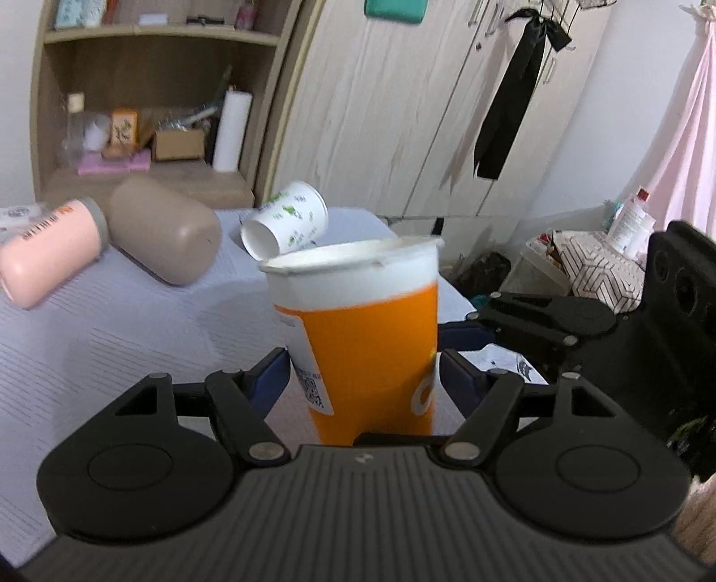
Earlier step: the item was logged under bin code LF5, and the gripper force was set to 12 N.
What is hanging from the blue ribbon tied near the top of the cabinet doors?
The ribbon is black, not blue.
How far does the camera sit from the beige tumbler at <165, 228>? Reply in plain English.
It's 233 millimeters away.
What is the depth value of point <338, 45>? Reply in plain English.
Around 494 millimeters.
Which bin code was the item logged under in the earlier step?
The item was logged under bin code LF5.
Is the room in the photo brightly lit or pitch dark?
The room is brightly lit, with the objects clearly visible.
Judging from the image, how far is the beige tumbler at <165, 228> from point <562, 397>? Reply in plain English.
Looks like 275 millimeters.
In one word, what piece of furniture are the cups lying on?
Table
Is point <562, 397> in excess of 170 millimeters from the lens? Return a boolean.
False
